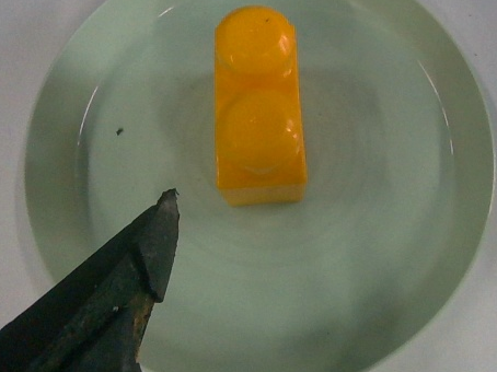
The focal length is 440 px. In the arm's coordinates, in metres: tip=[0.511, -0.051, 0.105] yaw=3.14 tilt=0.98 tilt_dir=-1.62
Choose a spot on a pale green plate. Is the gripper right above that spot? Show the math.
Pale green plate: pixel (320, 285)
Where the gripper would land: (327, 271)
Gap right in the image ≈ -0.003 m
Gap up in the image ≈ -0.005 m
Image right, in the arm's axes = (cos(yaw), sin(yaw)) = (cos(3.14), sin(3.14)) = (-1.000, 0.002)
Image up, in the arm's axes = (-sin(yaw), cos(yaw)) = (-0.002, -1.000)
Move = gap right * image right + gap up * image up = -0.003 * (-1.000, 0.002) + (-0.005) * (-0.002, -1.000) = (0.003, 0.005) m
Goal = tip + move = (0.511, -0.051) + (0.003, 0.005) = (0.514, -0.046) m
Length of the move = sqrt(0.003^2 + 0.005^2) = 0.006 m
Lined up (within 0.02 m)? 0.006 < 0.02, so yes
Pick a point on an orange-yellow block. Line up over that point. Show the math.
Orange-yellow block: pixel (258, 131)
Where the gripper would land: (327, 271)
Gap right in the image ≈ -0.025 m
Gap up in the image ≈ 0.035 m
Image right, in the arm's axes = (cos(yaw), sin(yaw)) = (cos(3.14), sin(3.14)) = (-1.000, 0.002)
Image up, in the arm's axes = (-sin(yaw), cos(yaw)) = (-0.002, -1.000)
Move = gap right * image right + gap up * image up = -0.025 * (-1.000, 0.002) + 0.035 * (-0.002, -1.000) = (0.025, -0.035) m
Goal = tip + move = (0.511, -0.051) + (0.025, -0.035) = (0.536, -0.086) m
Length of the move = sqrt(0.025^2 + (-0.035)^2) = 0.043 m
Lined up before moving (within 0.02 m)? 0.043 >= 0.02, so no
